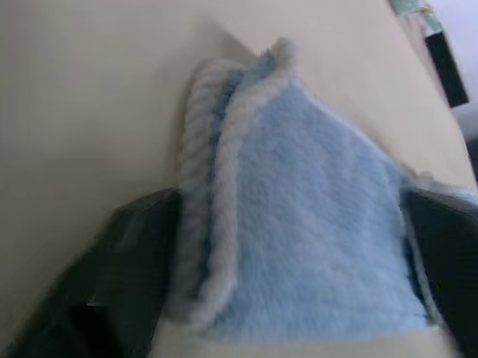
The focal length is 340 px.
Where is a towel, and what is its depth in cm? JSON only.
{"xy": [316, 188], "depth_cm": 13.5}
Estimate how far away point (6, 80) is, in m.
0.07
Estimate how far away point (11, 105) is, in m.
0.07
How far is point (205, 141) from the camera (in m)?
0.10
